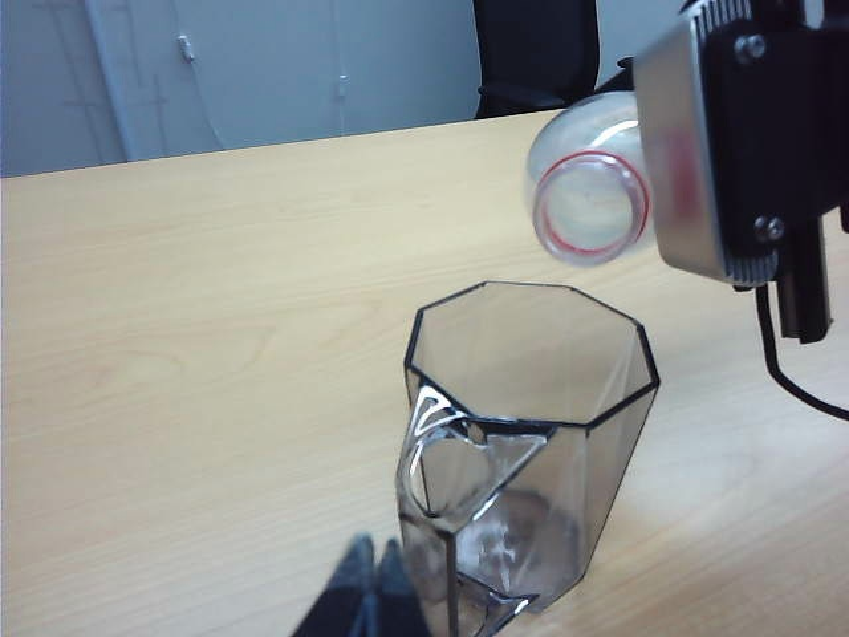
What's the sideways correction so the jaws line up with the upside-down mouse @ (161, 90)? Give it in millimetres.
No upside-down mouse in this image
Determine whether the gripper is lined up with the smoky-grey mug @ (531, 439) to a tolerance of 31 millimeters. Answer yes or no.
No
